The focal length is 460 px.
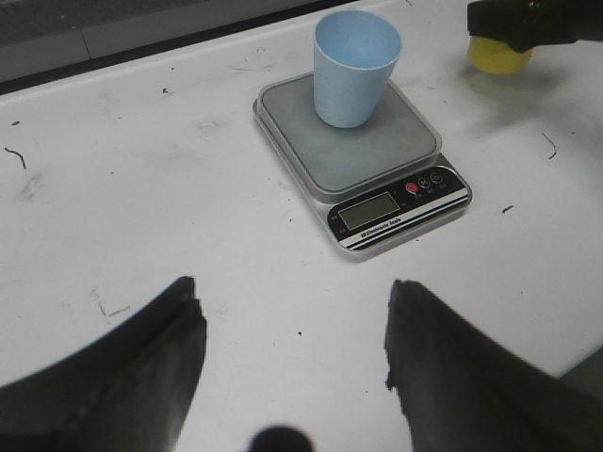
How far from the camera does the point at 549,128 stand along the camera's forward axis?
52.1cm

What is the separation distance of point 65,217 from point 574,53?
62.6 cm

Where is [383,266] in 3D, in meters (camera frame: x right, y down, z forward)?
(0.072, 0.055, 0.407)

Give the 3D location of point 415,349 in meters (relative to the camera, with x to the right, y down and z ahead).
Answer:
(0.025, 0.032, 0.103)

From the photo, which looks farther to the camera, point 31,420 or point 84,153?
point 84,153

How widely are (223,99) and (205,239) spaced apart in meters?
0.17

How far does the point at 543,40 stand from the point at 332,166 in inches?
8.35

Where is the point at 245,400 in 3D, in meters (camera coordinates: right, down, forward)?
(-0.041, 0.142, 0.338)

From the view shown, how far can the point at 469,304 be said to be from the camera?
1.294 feet

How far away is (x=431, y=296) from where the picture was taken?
106mm

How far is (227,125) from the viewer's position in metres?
0.48

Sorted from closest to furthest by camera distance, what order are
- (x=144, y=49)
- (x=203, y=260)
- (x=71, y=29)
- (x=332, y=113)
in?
(x=203, y=260), (x=332, y=113), (x=71, y=29), (x=144, y=49)

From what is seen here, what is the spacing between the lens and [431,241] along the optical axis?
1.396ft

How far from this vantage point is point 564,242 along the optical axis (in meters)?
0.44

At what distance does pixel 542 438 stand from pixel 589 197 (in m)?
0.49

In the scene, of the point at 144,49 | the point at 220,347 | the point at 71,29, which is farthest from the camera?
the point at 144,49

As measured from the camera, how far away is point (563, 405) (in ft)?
0.22

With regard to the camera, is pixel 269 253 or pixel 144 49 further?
pixel 144 49

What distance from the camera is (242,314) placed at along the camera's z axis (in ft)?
1.22

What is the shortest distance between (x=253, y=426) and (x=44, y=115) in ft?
1.19

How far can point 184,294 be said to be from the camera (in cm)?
10.6

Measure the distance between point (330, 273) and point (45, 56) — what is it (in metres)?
0.37

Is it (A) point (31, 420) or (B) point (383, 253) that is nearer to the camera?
(A) point (31, 420)
